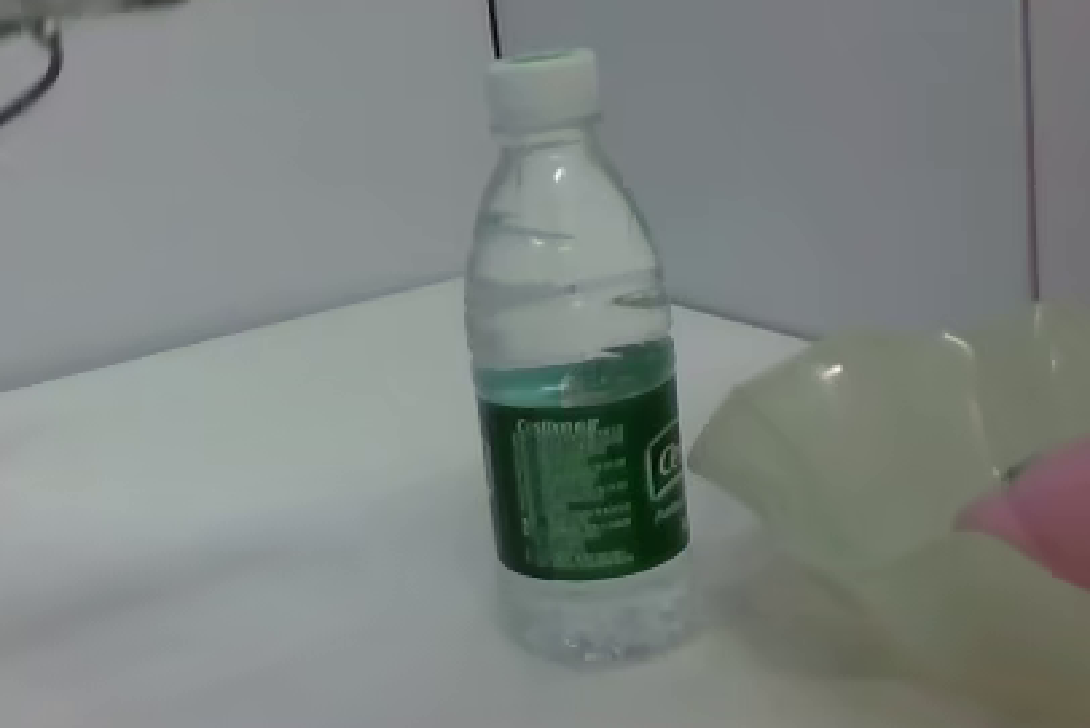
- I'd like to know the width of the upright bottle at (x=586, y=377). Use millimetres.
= 57
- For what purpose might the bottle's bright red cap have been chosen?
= The bottle's cap is white, not bright red.
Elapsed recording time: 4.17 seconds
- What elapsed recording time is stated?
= 4.17 seconds
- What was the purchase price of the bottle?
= The photo cannot show its price.
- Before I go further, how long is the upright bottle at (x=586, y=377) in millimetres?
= 177
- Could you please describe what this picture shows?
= A clear plastic bottle with a green label stands on a pale surface beside a translucent, wavy-edged, pale green object, with a pink item at the right edge.
